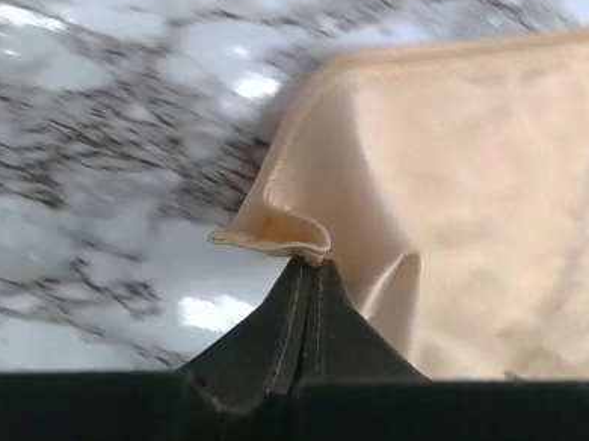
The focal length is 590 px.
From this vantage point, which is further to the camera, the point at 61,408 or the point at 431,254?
the point at 431,254

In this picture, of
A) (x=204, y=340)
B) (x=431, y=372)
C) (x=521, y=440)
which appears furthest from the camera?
(x=431, y=372)

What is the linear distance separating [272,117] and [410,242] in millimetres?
62

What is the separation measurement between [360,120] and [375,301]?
0.197ft

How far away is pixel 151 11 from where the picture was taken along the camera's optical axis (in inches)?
6.30

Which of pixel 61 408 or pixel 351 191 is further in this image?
pixel 351 191

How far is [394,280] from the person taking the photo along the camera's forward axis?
198mm

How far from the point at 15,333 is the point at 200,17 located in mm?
102

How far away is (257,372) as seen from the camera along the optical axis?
8.2 cm

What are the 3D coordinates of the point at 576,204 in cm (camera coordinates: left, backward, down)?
(-10.8, -21.8, -0.6)

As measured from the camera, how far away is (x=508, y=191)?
0.678 ft

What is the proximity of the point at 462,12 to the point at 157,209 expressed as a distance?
11.4cm

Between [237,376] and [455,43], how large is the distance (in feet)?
0.478

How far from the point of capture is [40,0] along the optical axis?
0.500 ft

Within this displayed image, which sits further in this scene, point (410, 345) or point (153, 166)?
point (410, 345)

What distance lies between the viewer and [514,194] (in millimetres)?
208

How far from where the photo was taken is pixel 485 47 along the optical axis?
0.190m

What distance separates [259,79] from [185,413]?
14.3 centimetres

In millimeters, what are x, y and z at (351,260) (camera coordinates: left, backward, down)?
(-18, -189, 13)

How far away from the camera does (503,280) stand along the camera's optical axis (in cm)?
21.6

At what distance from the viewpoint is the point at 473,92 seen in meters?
0.192

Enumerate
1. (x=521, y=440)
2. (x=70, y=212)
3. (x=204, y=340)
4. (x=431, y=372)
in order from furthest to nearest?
1. (x=431, y=372)
2. (x=204, y=340)
3. (x=70, y=212)
4. (x=521, y=440)

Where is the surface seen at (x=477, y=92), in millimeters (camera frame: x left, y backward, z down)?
(-61, -192, -43)
